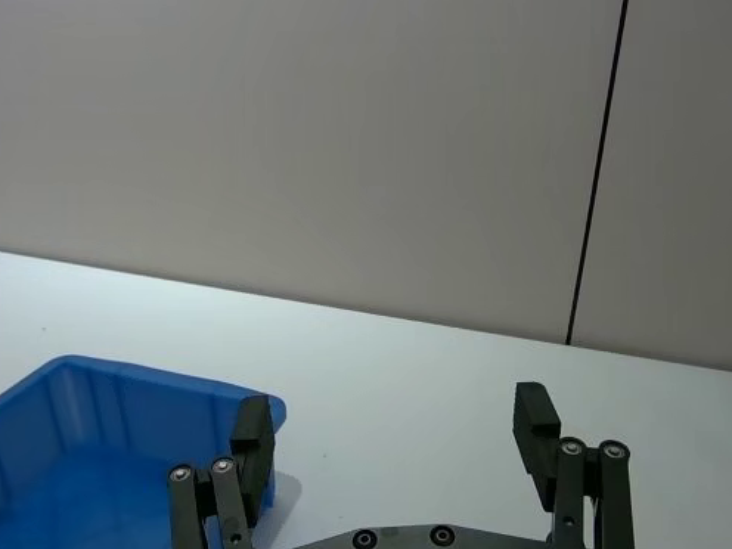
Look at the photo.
If you stretched a string from pixel (694,127) straight to pixel (173,192), how long would it be (cm)?
Answer: 51.4
If you stretched a string from pixel (189,28) straight to pixel (639,387), how long would it be (cm)?
Answer: 54.0
If you stretched a string from pixel (521,106) straight to pixel (655,228), how long would it be (cm)?
Answer: 15.9
Along the viewing direction, how far away is pixel (521,106) (cm)?
Answer: 49.9
